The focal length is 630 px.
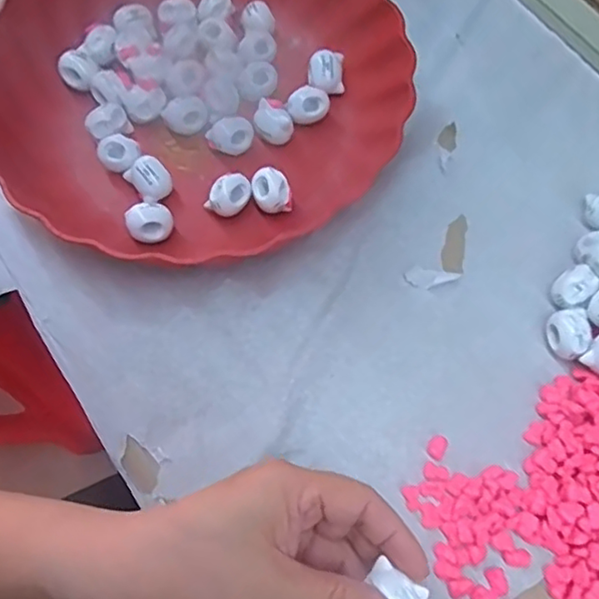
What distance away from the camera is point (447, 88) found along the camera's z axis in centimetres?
40.6

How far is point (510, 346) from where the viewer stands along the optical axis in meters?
0.343

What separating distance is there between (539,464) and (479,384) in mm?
49

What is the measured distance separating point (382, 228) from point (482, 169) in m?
0.076

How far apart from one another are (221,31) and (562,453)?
31.6 centimetres

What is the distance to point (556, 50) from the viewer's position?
1.418 feet

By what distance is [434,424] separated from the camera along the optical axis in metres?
0.321

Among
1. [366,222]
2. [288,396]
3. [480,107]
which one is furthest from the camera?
[480,107]

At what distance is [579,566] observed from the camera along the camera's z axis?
288 millimetres

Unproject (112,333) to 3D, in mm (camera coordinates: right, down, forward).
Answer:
(-96, 18, 318)

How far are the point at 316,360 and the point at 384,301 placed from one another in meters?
0.052

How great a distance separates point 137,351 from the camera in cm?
31.7

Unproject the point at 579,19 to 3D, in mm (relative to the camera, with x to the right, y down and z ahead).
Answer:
(182, -182, 431)

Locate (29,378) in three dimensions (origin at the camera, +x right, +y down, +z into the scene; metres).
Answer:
(-0.377, 0.111, 0.850)

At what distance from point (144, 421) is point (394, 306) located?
0.147 meters

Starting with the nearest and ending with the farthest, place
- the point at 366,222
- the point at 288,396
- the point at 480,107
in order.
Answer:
1. the point at 288,396
2. the point at 366,222
3. the point at 480,107

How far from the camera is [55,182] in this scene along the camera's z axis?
36.2cm

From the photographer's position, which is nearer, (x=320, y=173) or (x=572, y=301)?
(x=572, y=301)

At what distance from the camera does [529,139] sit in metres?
0.396

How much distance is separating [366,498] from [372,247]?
0.146 metres

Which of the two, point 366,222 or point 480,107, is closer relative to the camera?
point 366,222

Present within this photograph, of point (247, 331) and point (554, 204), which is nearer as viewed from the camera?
point (247, 331)

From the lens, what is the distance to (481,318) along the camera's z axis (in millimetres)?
350
